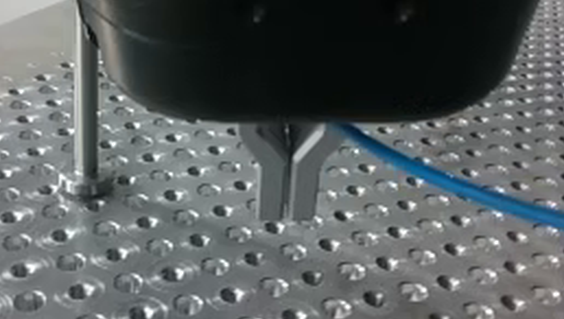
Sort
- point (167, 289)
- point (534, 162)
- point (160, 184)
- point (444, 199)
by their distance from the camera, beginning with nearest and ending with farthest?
point (167, 289)
point (160, 184)
point (444, 199)
point (534, 162)

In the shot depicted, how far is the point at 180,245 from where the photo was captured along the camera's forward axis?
0.219m

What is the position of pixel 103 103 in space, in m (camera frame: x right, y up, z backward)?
(-0.082, 0.026, -0.301)

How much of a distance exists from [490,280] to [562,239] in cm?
4.4

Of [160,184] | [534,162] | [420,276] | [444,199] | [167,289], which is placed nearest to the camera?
[167,289]

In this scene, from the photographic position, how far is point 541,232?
26.3 centimetres

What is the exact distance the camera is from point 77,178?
0.236m

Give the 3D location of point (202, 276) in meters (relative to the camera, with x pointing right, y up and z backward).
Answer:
(-0.025, -0.037, -0.207)

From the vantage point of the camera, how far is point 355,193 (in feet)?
0.880

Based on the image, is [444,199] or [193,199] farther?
[444,199]

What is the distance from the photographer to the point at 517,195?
0.280 meters

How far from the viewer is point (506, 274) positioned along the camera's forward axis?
9.12 inches

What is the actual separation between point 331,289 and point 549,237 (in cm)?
9.5

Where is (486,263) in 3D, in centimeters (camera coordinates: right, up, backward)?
(7.0, -3.6, -23.6)

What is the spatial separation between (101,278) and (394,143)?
0.156 metres

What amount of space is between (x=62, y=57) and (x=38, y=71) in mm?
22

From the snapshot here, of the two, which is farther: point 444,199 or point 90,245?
point 444,199

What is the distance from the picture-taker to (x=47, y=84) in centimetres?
31.1

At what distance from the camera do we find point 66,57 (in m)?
0.342

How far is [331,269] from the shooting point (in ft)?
0.720

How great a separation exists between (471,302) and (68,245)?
130 millimetres

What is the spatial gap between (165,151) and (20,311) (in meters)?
0.102

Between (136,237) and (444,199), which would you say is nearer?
(136,237)
